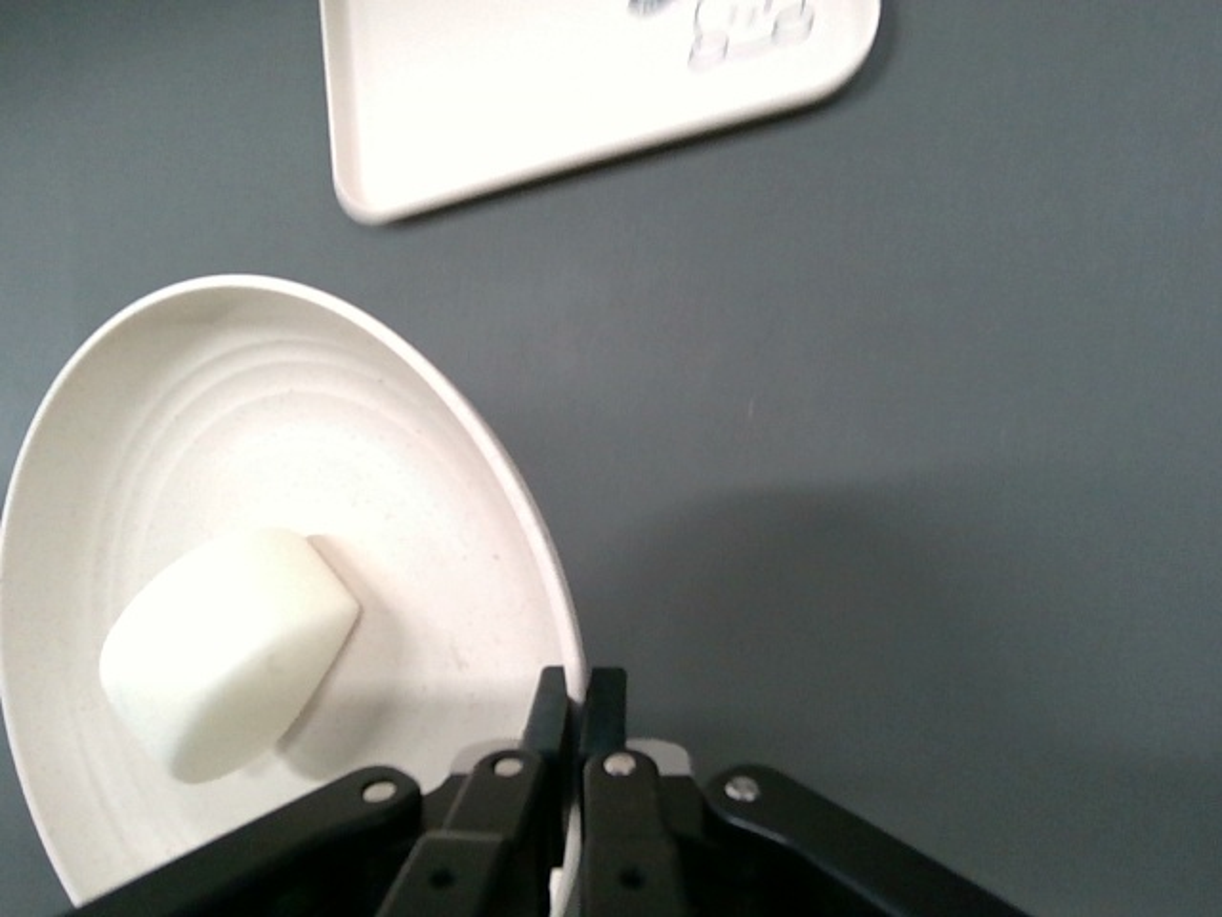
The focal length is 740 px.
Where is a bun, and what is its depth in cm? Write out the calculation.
Position in the image: (228, 652)
Edge pixels: (163, 572), (293, 723)
Apparent size = √((293 − 163)² + (723 − 572)²) = 199 px
Actual size ≈ 4.7 cm
Distance from the camera = focal length × actual size ÷ apparent size = 740 × 4.7 ÷ 199 = 17.5 cm
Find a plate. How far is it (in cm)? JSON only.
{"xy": [287, 440], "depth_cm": 18.6}
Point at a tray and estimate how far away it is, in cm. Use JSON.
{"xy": [554, 86], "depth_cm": 38.5}
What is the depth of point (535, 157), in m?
0.39
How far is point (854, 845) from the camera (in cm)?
9.8
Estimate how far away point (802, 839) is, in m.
0.10
